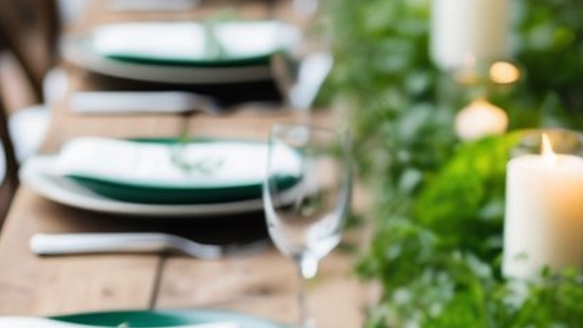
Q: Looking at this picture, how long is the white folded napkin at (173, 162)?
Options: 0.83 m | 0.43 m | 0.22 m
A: 0.22 m
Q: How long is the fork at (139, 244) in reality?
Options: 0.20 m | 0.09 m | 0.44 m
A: 0.20 m
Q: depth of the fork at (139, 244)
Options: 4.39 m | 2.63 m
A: 2.63 m
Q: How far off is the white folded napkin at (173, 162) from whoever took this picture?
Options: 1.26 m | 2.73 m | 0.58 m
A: 2.73 m
